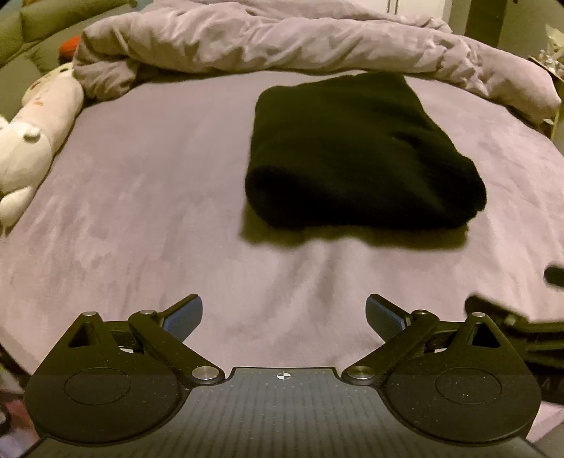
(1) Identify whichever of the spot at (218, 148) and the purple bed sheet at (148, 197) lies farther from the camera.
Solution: the spot at (218, 148)
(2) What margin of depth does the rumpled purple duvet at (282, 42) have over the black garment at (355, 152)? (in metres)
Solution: about 0.30 m
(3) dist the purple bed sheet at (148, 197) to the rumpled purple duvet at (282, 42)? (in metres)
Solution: about 0.51 m
